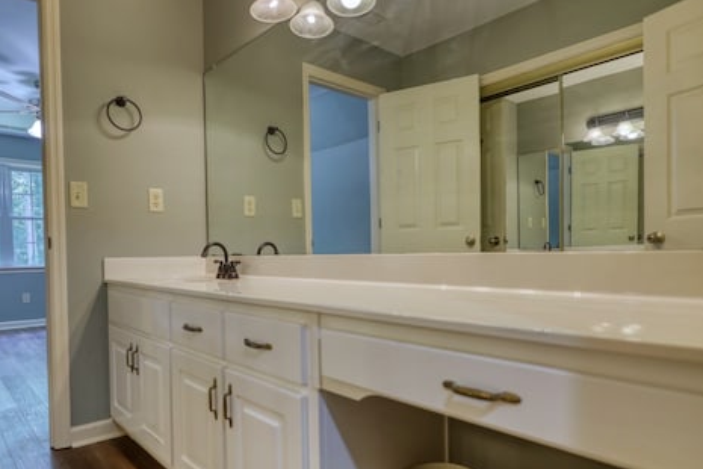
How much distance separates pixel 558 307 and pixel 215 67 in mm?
2140

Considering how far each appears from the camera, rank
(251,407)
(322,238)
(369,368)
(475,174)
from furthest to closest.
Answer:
(322,238), (475,174), (251,407), (369,368)

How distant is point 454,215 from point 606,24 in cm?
58

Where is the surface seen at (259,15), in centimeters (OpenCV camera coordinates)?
(-42, -97, 195)

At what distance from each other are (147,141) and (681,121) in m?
2.12

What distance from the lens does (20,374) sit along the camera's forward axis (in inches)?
113

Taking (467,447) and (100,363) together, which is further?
(100,363)

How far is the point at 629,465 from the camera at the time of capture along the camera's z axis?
0.60 meters

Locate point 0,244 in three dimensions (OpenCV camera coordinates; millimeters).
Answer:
(-4259, 115, 4769)

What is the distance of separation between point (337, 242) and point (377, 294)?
0.54 metres

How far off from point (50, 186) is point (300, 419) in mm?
1642

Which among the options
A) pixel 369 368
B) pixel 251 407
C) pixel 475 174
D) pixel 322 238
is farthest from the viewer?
pixel 322 238

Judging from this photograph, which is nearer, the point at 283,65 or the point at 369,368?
the point at 369,368

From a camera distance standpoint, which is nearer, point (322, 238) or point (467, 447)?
point (467, 447)

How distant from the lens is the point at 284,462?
1028mm

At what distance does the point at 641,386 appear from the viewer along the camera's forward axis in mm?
597

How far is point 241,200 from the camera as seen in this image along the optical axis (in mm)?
2254

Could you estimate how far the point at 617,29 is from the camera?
3.75ft

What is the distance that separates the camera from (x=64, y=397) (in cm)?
181

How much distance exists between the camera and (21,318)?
483 cm

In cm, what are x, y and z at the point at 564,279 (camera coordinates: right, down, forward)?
(51, 11, 111)

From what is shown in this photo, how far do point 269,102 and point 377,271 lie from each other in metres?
1.14

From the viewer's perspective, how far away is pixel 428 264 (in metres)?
1.37
